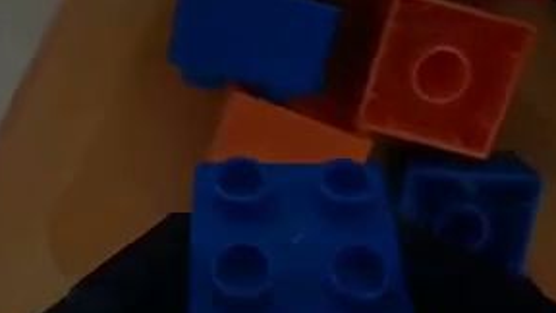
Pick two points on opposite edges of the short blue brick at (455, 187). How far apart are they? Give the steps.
Physical span ≈ 3.3 cm
Edge pixels: (407, 166), (532, 222)
Span in pixels = sqrt((532 - 407)^2 + (222 - 166)^2) = 137 px
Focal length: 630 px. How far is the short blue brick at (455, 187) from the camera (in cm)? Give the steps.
Distance from the camera = focal length * physical span / span in pixels = 630 * 3.3 / 137 = 15.2 cm
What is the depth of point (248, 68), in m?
0.131
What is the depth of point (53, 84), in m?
0.165
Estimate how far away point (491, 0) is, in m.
0.154
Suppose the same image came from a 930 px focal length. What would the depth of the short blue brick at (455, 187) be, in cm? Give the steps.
Distance from the camera = focal length * physical span / span in pixels = 930 * 3.3 / 137 = 22.4 cm
